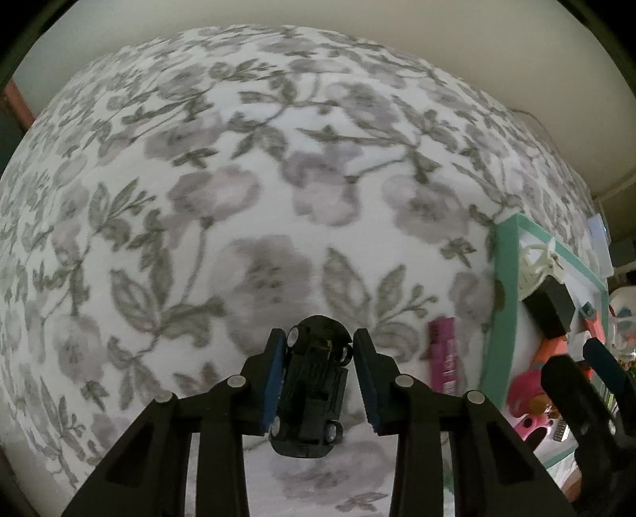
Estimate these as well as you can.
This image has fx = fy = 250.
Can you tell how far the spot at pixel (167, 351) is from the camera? 0.126 m
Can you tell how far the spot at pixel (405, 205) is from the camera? 0.166 m
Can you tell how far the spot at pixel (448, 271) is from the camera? 0.159 m
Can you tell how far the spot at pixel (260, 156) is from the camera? 0.162 m
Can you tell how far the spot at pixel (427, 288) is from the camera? 0.154 m
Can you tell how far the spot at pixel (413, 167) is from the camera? 0.174 m
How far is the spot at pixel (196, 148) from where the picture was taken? 0.160 m
